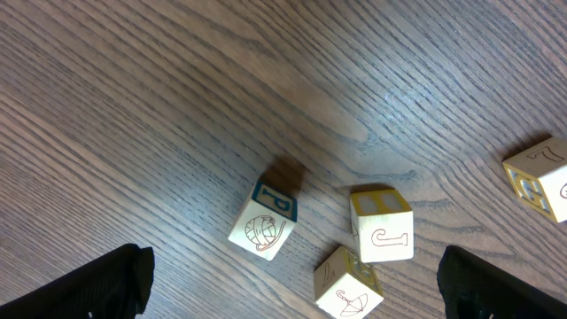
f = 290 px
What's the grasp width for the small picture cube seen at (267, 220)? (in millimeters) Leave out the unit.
30
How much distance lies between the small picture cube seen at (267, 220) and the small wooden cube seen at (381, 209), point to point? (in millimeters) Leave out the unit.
64
